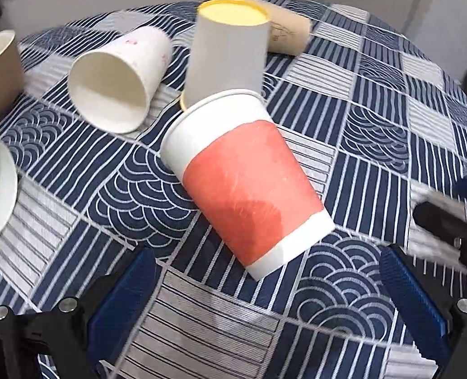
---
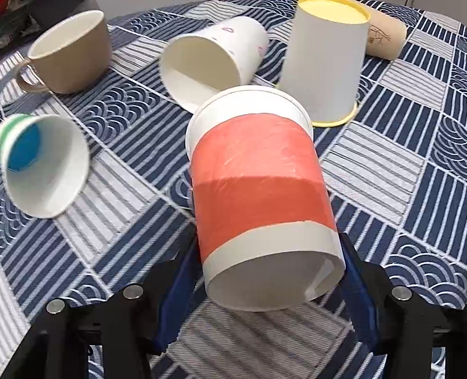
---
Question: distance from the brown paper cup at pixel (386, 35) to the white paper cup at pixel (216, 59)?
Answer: 7.5 inches

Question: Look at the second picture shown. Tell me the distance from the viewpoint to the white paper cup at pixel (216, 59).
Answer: 7.8 inches

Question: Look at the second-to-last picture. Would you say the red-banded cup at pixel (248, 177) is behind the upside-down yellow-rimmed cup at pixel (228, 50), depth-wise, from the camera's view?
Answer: no

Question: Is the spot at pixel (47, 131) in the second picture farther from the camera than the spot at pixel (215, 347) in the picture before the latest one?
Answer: yes

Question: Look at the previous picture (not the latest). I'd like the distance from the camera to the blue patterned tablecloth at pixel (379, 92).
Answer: 11.4 inches

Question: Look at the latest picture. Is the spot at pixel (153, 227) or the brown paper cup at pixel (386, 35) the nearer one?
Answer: the spot at pixel (153, 227)

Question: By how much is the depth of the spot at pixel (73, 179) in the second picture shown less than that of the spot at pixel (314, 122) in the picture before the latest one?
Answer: 1.6 inches

